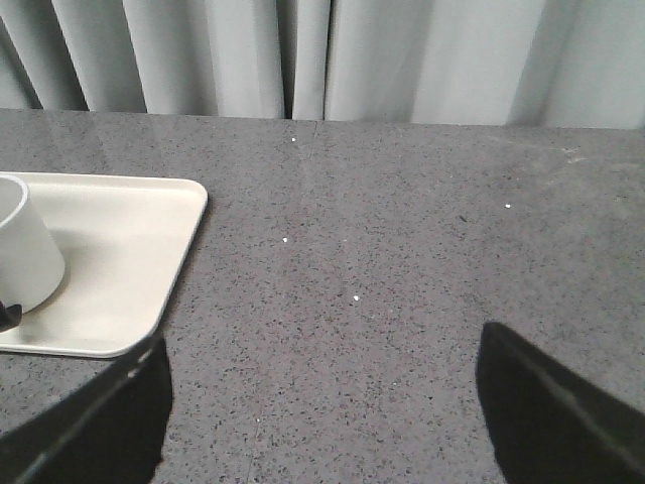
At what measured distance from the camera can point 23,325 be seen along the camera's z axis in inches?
15.81

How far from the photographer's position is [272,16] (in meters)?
0.58

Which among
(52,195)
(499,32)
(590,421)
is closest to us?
(590,421)

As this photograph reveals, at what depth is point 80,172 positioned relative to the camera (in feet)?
1.85

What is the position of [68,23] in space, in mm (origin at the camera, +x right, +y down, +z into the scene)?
(-303, -249, 603)

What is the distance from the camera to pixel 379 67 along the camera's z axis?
615mm

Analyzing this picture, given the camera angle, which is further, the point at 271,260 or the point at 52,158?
the point at 52,158

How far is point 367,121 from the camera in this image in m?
0.66

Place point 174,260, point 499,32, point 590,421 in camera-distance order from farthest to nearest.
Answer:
point 499,32
point 174,260
point 590,421

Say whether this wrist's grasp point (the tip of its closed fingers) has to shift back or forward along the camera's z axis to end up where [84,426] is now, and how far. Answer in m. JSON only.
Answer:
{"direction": "back", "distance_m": 0.040}

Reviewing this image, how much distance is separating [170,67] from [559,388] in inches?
25.25

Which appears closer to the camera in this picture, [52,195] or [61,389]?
[61,389]

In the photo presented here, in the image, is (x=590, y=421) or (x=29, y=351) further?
(x=29, y=351)

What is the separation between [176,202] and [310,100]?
0.23m

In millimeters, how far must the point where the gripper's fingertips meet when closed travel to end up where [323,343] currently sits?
277

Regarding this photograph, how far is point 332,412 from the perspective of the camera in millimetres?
345

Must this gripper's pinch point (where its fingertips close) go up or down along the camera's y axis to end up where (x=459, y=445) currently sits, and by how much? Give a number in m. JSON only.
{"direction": "down", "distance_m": 0.109}

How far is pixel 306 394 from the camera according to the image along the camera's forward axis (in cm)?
35.5

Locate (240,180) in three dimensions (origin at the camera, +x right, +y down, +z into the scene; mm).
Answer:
(-88, -55, 550)

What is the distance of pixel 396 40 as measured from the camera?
601mm

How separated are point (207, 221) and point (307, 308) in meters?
0.15

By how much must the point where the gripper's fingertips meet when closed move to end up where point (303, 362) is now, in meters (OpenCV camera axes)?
(-0.015, 0.068, 0.259)

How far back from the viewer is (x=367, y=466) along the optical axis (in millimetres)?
318

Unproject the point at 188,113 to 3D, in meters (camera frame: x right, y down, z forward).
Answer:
(-0.179, -0.160, 0.683)

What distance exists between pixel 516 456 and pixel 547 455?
0.01 meters

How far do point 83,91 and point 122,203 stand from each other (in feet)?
0.80

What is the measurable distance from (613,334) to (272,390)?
268 mm
